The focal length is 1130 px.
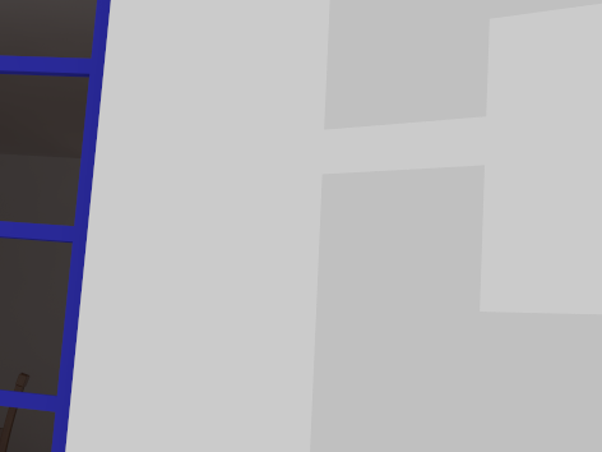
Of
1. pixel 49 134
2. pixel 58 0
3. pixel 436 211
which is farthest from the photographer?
pixel 49 134

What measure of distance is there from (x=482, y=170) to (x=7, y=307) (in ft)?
19.7

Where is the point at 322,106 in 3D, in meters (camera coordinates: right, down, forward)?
(0.04, -0.22, 2.09)

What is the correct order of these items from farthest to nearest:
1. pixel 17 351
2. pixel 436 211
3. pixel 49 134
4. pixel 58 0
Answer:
pixel 17 351 → pixel 49 134 → pixel 58 0 → pixel 436 211

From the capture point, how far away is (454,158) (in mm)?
2049

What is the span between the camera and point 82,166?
2.22 m

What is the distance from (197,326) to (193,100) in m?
0.42

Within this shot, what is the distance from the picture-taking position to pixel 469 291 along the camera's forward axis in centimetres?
201

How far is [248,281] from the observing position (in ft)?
6.77

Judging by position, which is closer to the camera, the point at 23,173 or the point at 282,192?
the point at 282,192

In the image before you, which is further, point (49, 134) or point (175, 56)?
point (49, 134)

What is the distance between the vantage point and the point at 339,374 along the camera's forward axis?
79.5 inches

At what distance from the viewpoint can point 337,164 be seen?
2074 mm

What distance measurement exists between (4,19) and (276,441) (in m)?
3.03

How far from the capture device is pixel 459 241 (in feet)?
6.65

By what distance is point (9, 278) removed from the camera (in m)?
7.56

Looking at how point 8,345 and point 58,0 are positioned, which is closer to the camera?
point 58,0

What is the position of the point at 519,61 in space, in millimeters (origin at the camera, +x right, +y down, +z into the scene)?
(379, -284, 2059)

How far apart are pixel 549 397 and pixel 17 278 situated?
605cm

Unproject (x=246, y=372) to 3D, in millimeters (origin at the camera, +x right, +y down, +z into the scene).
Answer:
(-98, 265, 2042)

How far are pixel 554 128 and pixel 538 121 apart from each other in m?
0.03

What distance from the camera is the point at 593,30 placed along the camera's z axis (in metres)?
2.05

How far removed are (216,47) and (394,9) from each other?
0.33 metres
